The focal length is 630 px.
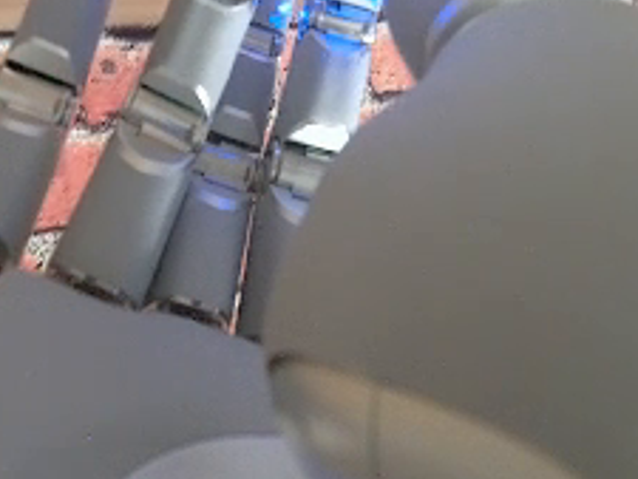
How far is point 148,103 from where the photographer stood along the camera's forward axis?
0.11 meters

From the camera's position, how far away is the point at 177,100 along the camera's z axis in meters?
0.11

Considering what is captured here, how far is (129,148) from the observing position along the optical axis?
10.8 centimetres

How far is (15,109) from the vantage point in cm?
10.0

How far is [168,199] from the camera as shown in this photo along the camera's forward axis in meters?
0.11

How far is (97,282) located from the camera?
10.0 cm

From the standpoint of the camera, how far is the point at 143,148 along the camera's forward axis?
109 millimetres

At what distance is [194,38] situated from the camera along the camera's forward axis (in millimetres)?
112

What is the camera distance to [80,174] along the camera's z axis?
1.485 ft
